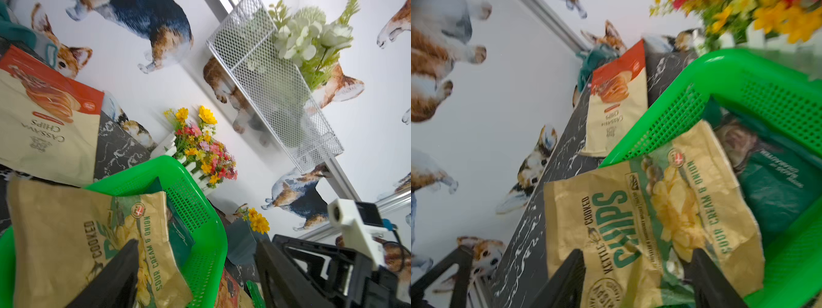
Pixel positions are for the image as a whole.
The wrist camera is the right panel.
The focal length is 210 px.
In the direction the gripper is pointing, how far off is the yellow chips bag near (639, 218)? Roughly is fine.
Estimated 14cm.
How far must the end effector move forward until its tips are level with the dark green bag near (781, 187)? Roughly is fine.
Something like 15cm.
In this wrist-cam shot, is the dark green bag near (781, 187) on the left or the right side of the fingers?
Right, as far as I can tell.
